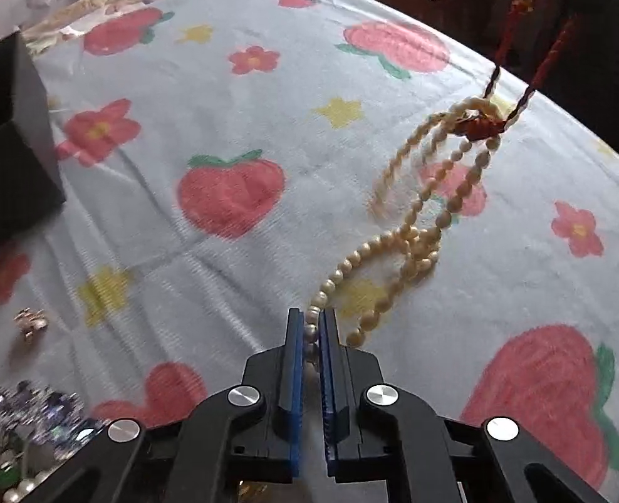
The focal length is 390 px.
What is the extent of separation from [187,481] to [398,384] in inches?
3.50

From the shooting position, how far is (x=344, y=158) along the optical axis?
0.180m

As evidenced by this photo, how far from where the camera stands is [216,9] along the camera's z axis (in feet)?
0.887

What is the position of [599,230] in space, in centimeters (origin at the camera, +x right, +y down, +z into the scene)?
(15.3, -0.8, 16.1)

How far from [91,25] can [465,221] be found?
3.627ft

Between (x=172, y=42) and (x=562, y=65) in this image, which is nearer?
(x=172, y=42)

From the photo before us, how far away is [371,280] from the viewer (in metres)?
0.148

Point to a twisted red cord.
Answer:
[550,61]

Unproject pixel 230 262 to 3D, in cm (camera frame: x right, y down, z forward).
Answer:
(-3.1, 0.4, 15.1)

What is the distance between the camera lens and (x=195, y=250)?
15.3 centimetres

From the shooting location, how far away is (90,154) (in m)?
0.182

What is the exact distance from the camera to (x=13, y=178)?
0.132 meters

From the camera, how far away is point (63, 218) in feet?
0.527

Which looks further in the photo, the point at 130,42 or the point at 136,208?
the point at 130,42

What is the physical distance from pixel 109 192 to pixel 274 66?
12.7cm

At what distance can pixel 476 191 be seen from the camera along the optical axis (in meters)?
0.172

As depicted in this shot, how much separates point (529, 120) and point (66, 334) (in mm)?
272

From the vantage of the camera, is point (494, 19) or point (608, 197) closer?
point (608, 197)
